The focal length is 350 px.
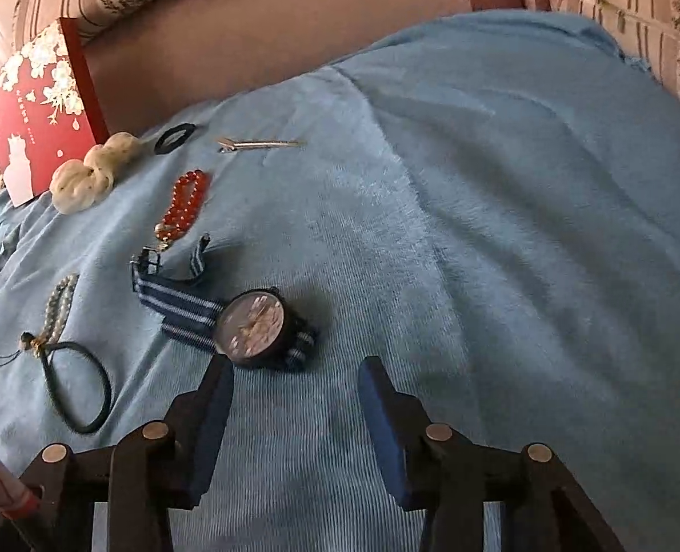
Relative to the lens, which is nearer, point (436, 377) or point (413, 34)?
point (436, 377)

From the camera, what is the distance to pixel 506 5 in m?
0.343

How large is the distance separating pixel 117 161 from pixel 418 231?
32.1 cm

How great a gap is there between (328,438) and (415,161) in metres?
0.153

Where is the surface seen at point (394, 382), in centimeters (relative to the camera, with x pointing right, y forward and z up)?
(2.2, 13.4, -4.2)

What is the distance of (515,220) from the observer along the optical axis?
155 millimetres

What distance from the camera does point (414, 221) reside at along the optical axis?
6.80 inches

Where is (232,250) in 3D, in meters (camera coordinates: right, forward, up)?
(-0.064, 0.203, 0.015)

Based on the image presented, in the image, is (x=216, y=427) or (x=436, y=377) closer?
(x=216, y=427)

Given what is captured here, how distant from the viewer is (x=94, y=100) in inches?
13.54

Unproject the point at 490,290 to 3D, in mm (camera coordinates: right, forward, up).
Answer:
(64, 140, -6)

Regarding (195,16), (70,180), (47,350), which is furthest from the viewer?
(195,16)

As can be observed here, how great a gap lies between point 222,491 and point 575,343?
0.153m

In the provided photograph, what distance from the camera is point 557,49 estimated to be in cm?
27.1

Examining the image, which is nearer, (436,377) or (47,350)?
(436,377)

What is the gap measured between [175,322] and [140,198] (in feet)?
0.510

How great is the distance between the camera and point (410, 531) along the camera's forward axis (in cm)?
9.5

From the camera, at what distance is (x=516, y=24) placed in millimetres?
310

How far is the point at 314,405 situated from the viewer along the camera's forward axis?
136 millimetres

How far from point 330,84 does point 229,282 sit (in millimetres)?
248

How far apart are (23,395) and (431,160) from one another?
12.60 inches

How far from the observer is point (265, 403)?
142 mm

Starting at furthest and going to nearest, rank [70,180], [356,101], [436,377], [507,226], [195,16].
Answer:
1. [195,16]
2. [70,180]
3. [356,101]
4. [507,226]
5. [436,377]
